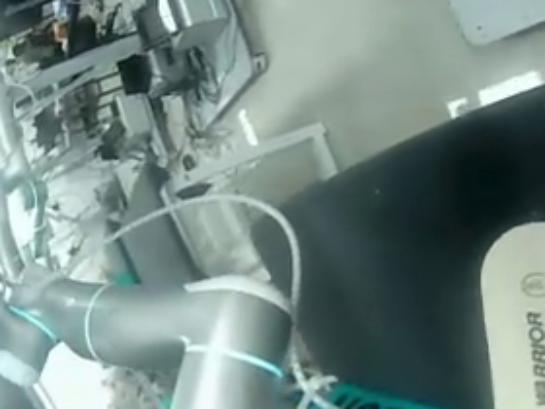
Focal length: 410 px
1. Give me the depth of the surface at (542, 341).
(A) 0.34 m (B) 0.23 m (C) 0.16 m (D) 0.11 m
C
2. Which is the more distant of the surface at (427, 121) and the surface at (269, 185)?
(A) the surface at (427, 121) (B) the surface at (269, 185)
B
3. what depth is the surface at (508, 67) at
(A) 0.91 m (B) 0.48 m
A
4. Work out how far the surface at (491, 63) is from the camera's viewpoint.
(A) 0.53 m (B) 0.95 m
B
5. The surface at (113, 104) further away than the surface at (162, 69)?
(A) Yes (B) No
A
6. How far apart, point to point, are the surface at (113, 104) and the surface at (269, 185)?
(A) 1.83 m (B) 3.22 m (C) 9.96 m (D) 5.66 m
A
